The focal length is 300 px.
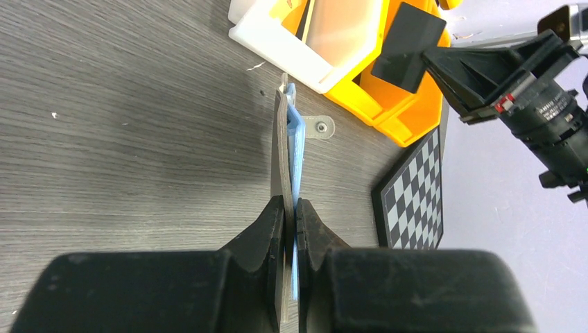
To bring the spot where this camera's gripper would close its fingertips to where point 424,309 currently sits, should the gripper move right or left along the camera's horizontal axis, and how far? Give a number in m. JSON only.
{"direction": "right", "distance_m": 0.016}

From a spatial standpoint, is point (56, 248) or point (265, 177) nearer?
point (56, 248)

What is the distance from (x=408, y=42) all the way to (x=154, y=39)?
24.8 cm

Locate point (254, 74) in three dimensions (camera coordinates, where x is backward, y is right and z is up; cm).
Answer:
(-27.2, -3.6, 8.4)

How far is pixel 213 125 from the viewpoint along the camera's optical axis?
24.4 cm

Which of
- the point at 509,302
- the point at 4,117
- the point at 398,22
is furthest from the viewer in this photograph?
the point at 398,22

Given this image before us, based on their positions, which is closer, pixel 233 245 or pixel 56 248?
pixel 233 245

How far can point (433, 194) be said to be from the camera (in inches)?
26.53

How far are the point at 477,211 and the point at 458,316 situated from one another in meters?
0.844

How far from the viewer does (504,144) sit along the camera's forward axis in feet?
2.384

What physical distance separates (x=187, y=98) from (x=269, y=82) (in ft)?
0.290

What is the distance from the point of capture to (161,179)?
213 millimetres

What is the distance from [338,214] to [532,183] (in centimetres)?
56.4

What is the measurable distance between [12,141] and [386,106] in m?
0.354

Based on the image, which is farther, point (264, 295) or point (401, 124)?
point (401, 124)

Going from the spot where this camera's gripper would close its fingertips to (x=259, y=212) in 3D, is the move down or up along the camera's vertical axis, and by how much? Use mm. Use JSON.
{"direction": "down", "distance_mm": 26}

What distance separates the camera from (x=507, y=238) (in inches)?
27.43

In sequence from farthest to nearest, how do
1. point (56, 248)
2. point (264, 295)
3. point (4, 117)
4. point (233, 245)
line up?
1. point (56, 248)
2. point (4, 117)
3. point (233, 245)
4. point (264, 295)

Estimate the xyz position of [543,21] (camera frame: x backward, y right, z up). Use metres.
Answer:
(-0.335, 0.282, 0.165)

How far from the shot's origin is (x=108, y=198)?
0.616ft

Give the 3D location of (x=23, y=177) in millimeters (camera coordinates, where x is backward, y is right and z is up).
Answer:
(-156, -142, -6)

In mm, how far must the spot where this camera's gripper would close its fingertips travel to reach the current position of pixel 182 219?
116

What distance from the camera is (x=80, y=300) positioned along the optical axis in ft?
0.100

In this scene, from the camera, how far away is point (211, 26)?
0.234 metres

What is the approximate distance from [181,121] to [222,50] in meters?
0.070

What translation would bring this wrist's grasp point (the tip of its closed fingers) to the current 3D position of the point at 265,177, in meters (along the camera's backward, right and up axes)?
(-0.143, -0.025, 0.009)

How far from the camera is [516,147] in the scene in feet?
2.334
